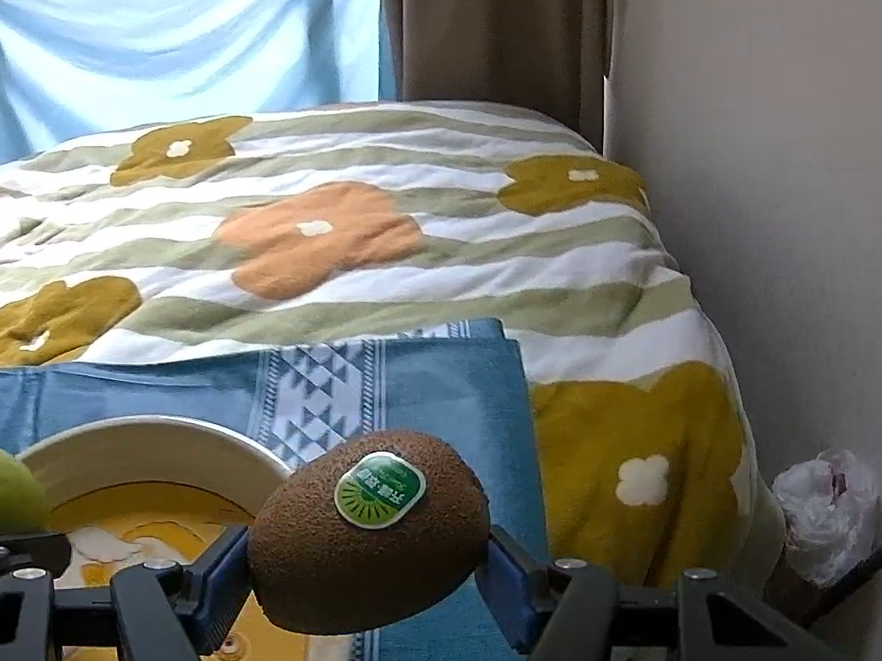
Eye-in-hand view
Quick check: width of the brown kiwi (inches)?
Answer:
The brown kiwi has a width of 2.2 inches.
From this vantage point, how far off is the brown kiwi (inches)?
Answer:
The brown kiwi is at a depth of 4.7 inches.
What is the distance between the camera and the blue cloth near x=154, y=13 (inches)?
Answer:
The camera sees the blue cloth near x=154, y=13 at a depth of 48.6 inches.
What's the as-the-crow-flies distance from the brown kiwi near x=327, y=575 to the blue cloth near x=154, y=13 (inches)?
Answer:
distance from the brown kiwi near x=327, y=575 to the blue cloth near x=154, y=13 is roughly 63.0 inches
